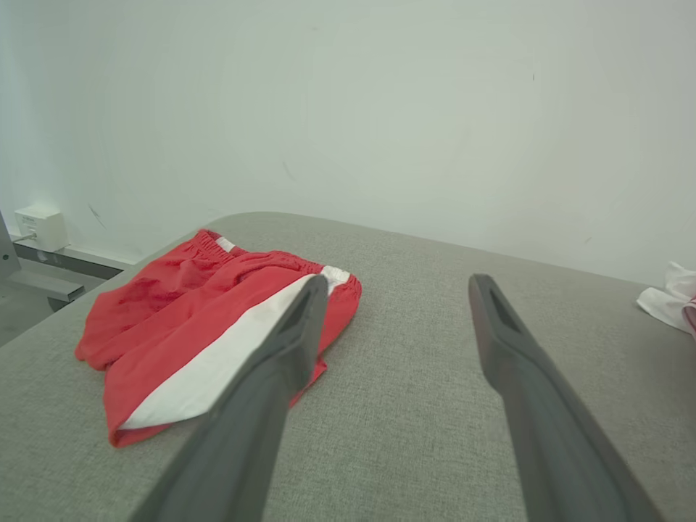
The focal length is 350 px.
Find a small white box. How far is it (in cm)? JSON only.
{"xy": [40, 222], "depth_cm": 76.8}
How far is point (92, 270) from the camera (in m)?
0.839
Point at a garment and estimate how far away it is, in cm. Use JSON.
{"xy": [176, 327], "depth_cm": 24.0}
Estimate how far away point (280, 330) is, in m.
0.084
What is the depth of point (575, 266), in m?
0.673
